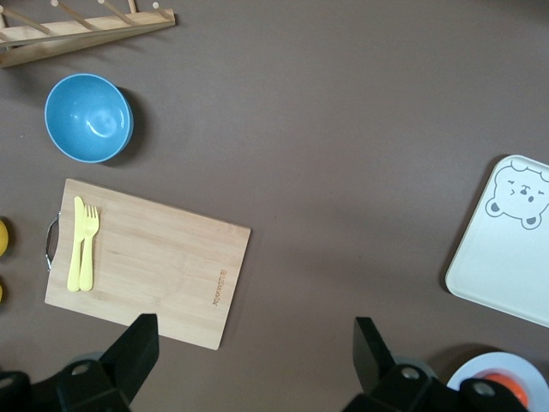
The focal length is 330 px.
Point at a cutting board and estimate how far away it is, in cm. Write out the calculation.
Location: (168, 262)
Edge pixels: (58, 241), (234, 289)
Size in pixels = sqrt((234 - 58)^2 + (289 - 241)^2) = 182 px
True size ≈ 32.4 cm
Distance from the camera = focal length * true size / size in pixels = 330 * 32.4 / 182 = 58.7 cm
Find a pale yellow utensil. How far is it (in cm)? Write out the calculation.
Location: (92, 216)
Edge pixels: (86, 290), (93, 206)
Size in pixels = sqrt((93 - 86)^2 + (290 - 206)^2) = 84 px
True size ≈ 15.5 cm
Distance from the camera = focal length * true size / size in pixels = 330 * 15.5 / 84 = 60.9 cm
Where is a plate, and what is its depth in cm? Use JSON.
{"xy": [511, 365], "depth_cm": 60.5}
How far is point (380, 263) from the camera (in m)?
0.598
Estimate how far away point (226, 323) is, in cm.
61.6
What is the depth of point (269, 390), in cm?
63.6
